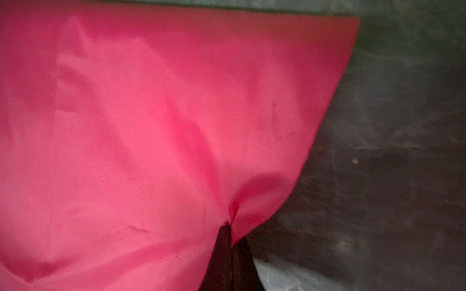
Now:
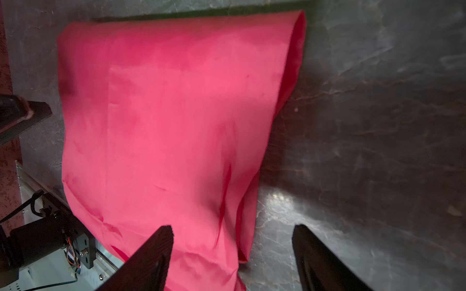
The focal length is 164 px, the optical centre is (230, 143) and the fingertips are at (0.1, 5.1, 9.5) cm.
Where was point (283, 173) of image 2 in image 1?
[330, 241]
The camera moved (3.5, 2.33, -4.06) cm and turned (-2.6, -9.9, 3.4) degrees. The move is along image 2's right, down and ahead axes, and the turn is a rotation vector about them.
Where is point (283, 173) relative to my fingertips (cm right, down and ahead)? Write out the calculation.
Same point in image 1: (330, 241)
Lens distortion: small
With the camera's turn undone = (330, 241) rotated by (2.6, 9.9, -3.4) degrees = (377, 236)
Shift in x = 377 - 283 = 94 px
Pixels from centre = 377 - 230 = 147 px
Depth = (focal length · move right - pixels from centre · move ahead) / shift = (164 · 3.5 - 147 · (-4.06)) / 94 = (574 - (-596.82)) / 94 = 1170.82 / 94 = 12.5 cm
Right of the camera ≈ 4.1 cm
Down from the camera ≈ 2.1 cm
From the fingertips = (right, down, depth) - fingertips = (4.1, 2.1, 12.5) - (0.1, 5.1, 9.5) = (4.0, -3.0, 3.0) cm
If I closed now, would that point be between the fingertips? no
